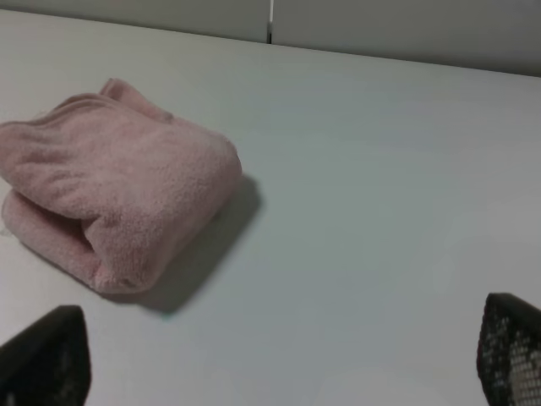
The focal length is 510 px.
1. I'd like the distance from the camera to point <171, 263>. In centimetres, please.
Point <171, 263> sits about 43.6 centimetres away.
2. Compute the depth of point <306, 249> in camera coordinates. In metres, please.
Maybe 0.454 metres.
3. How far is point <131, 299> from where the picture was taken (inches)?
Point <131, 299> sits about 16.1 inches away.
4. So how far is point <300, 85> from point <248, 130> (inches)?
Approximately 4.4 inches.
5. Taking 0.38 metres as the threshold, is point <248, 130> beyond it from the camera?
yes
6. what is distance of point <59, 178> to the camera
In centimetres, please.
About 40.3 centimetres.
